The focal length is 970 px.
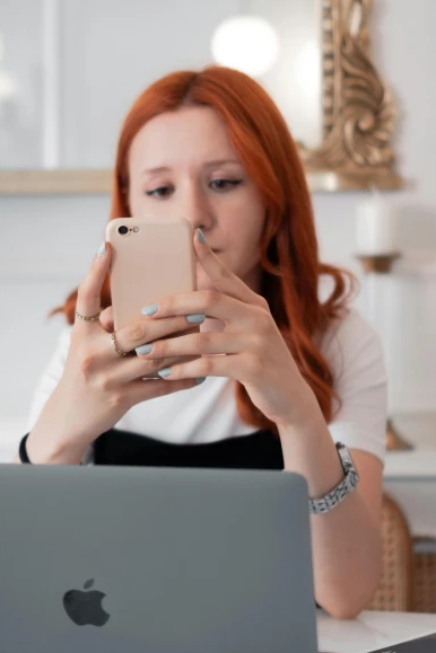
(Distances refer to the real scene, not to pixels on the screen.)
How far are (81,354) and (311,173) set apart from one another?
1.23 m

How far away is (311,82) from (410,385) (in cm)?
72

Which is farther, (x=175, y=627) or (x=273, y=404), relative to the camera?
(x=273, y=404)

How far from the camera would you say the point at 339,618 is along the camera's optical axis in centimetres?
116

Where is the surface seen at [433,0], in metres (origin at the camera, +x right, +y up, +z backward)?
(0.49, 0.74, -2.18)

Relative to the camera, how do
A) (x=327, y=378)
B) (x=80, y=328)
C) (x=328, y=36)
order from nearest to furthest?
(x=80, y=328)
(x=327, y=378)
(x=328, y=36)

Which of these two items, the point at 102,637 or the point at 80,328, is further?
the point at 80,328

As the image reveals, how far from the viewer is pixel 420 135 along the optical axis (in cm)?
219

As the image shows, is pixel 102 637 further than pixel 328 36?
No

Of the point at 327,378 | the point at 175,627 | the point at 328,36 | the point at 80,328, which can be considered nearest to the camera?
the point at 175,627

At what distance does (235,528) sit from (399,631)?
0.48 m

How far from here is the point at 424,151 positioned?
220 centimetres

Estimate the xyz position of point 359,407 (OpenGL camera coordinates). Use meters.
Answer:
(0.21, -0.12, -1.42)

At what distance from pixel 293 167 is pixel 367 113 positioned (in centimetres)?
78

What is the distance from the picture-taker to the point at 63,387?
1109mm

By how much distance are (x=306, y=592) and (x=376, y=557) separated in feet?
1.97

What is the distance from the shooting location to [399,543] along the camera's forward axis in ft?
5.74

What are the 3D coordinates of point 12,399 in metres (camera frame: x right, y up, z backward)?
(-0.48, -0.17, -2.25)

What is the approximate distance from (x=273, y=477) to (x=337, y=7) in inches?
67.2

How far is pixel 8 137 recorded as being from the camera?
220 centimetres

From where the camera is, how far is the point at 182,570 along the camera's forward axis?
2.27ft

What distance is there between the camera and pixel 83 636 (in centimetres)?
72

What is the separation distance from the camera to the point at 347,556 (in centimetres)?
119
